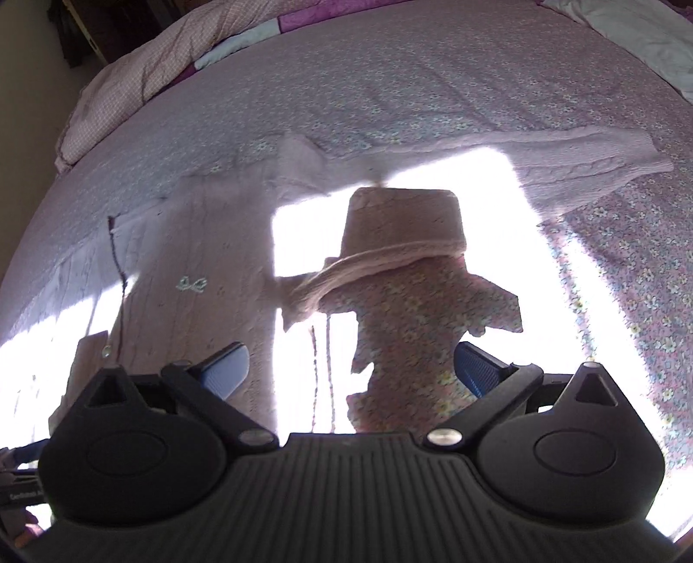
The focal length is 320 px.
1. Depth-wise, which is further back, the pink checked quilt at pixel column 143, row 73 or the floral purple sheet at pixel column 607, row 269?
The pink checked quilt
2. Estimate how far from the lens the cardigan at pixel column 182, row 259 is.
10.7 inches
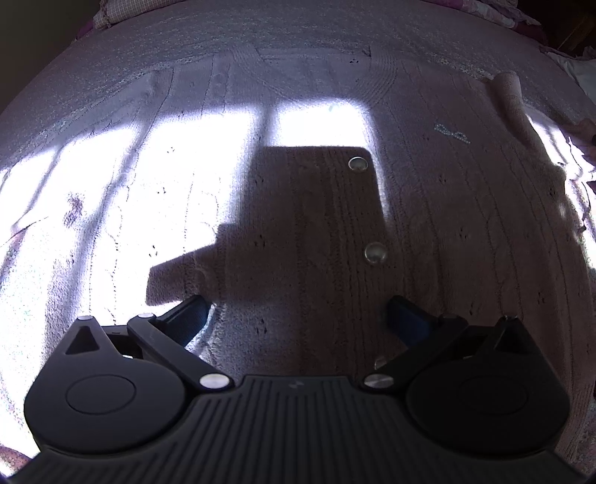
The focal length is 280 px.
3. Depth-wise, which is further back, pixel column 530, row 137 or the small pink knit cardigan at pixel column 447, row 230?
Pixel column 530, row 137
4. Estimate how far from the lens pixel column 466, row 253 is.
6.0 inches
